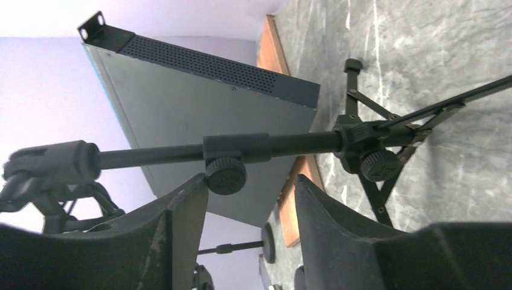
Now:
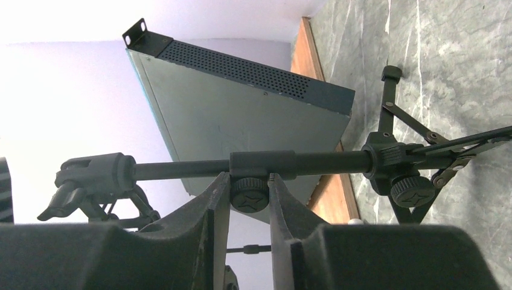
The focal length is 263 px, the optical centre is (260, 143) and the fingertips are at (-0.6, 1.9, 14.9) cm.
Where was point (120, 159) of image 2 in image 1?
[82, 147]
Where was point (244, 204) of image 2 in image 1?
[220, 185]
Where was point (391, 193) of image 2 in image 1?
[361, 168]
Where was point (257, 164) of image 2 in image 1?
[231, 146]
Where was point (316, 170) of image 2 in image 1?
[289, 152]
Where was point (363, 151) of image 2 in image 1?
[333, 131]
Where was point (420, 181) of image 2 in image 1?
[387, 154]
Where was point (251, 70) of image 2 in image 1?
[218, 66]
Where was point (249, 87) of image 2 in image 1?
[217, 83]
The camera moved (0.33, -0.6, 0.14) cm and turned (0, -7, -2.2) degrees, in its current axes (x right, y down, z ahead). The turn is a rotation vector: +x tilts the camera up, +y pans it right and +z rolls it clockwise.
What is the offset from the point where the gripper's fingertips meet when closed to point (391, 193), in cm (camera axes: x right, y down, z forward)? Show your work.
Same point in image 1: (361, 168)
Lens distortion: too large to triangulate
Depth by eye ~ 16.5 cm
Right of the camera = (x - centre x) * depth / focal length = (391 - 260) * 16.5 / 263 = 8.2 cm
Down from the camera = (y - centre y) * depth / focal length = (193 - 143) * 16.5 / 263 = 3.1 cm
From the fingertips = (right, down, depth) - fingertips = (8.2, 3.1, 16.5) - (-0.6, 1.9, 14.9) = (8.8, 1.2, 1.6) cm
Between the fingers? no
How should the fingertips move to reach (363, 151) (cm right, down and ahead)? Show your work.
Same point in image 1: (333, 131)
Lens distortion: too large to triangulate
Depth by eye ~ 17.6 cm
Right of the camera = (x - centre x) * depth / focal length = (363 - 260) * 17.6 / 263 = 6.9 cm
Down from the camera = (y - centre y) * depth / focal length = (151 - 143) * 17.6 / 263 = 0.5 cm
From the fingertips = (right, down, depth) - fingertips = (6.9, 0.5, 17.6) - (-0.6, 1.9, 14.9) = (7.5, -1.4, 2.7) cm
Between the fingers? no
